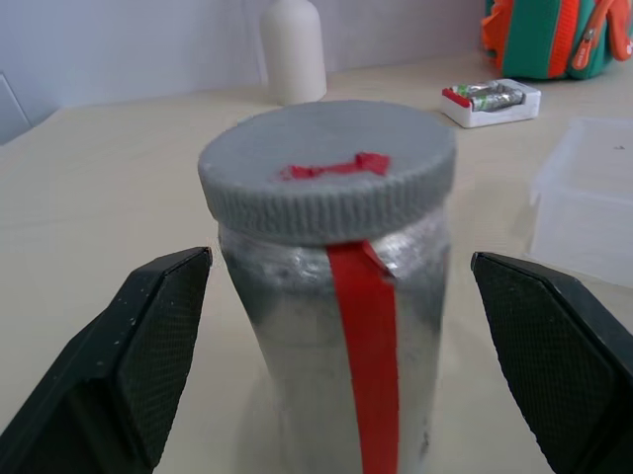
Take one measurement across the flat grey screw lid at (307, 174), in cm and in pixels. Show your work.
True size ≈ 4.5 cm
Edges: (201, 181), (453, 165)
Size in pixels = √((453 - 201)² + (181 - 165)²) = 253 px
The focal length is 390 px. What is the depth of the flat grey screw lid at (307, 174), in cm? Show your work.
Distance from the camera = focal length × true size / size in pixels = 390 × 4.5 / 253 = 6.9 cm
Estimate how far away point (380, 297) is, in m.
0.068
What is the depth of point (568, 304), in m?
0.067
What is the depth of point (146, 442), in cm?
6.5
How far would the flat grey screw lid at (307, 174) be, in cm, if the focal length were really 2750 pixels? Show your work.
Distance from the camera = focal length × true size / size in pixels = 2750 × 4.5 / 253 = 48.9 cm
